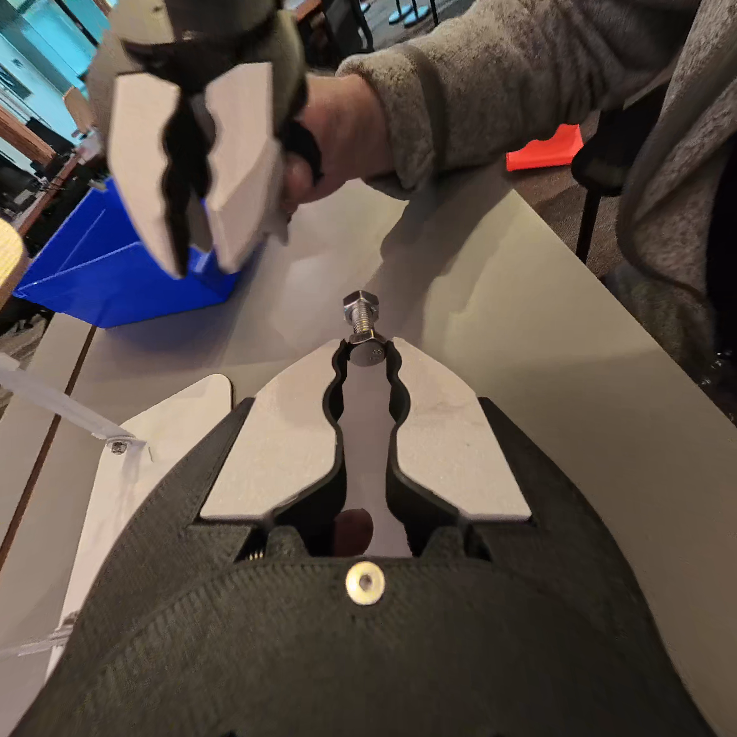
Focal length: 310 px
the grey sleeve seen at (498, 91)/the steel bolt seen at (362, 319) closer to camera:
The steel bolt
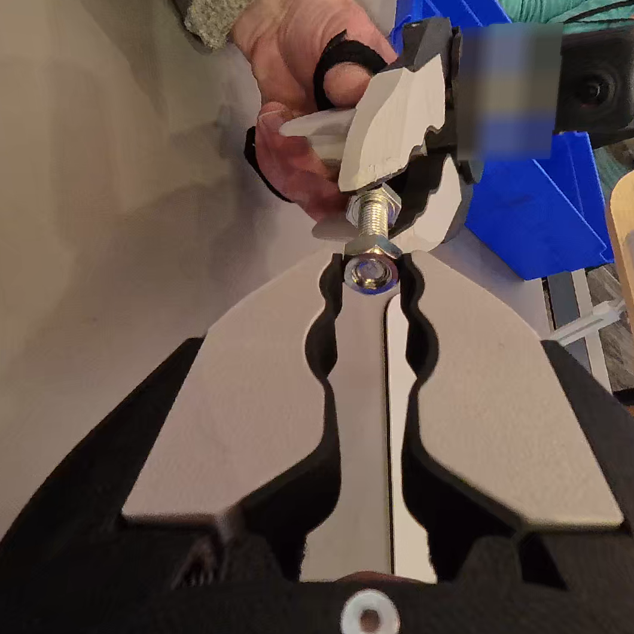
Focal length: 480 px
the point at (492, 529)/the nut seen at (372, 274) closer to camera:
The point at (492, 529)
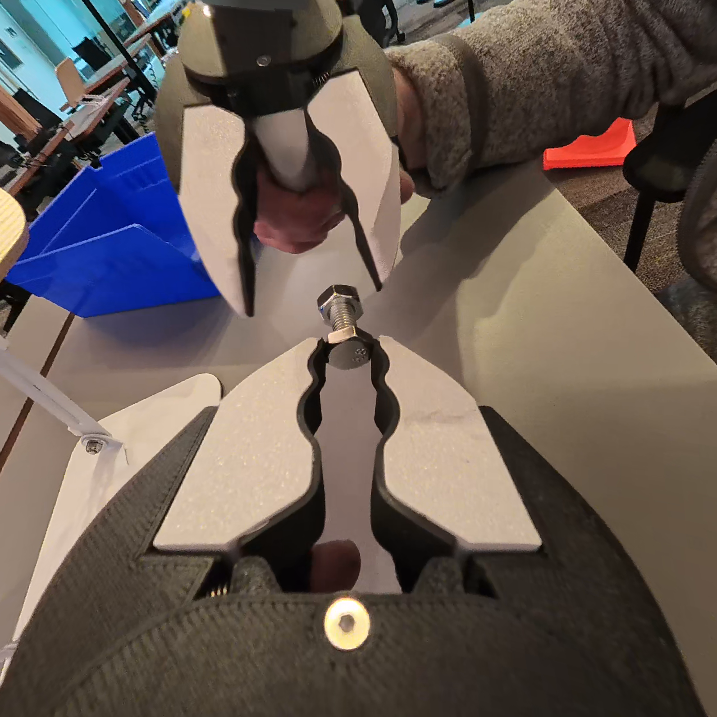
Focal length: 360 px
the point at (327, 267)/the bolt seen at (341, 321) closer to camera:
The bolt seen at (341, 321)
